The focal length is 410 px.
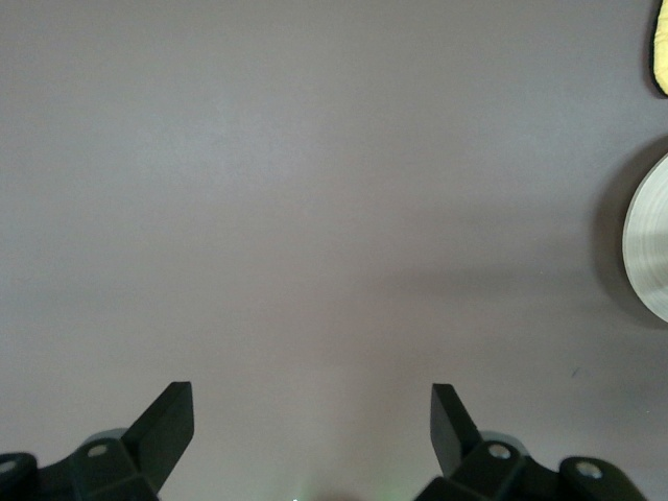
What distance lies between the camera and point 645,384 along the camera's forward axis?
2.107 feet

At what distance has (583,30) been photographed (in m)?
0.547

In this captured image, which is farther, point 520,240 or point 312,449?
point 312,449

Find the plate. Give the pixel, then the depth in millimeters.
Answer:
(651, 249), 574 millimeters

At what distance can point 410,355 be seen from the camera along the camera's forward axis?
0.647 meters

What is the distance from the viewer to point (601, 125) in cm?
56.9

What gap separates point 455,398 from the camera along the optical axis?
5.36 inches

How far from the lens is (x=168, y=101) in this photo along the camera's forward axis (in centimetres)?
58.5

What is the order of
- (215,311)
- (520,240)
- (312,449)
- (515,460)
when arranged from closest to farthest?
(515,460), (520,240), (215,311), (312,449)

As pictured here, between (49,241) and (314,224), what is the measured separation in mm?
421

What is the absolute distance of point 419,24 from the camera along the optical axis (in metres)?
0.553

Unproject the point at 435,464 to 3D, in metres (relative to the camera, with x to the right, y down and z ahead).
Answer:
(0.167, 0.357, 0.684)

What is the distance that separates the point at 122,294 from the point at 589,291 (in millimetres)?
732

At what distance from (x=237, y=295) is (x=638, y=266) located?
1.941 feet

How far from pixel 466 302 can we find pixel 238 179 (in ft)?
1.294

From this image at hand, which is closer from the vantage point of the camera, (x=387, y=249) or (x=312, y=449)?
(x=387, y=249)

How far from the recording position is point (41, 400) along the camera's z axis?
27.08 inches

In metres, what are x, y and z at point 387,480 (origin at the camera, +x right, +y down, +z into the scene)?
(0.087, 0.389, 0.693)
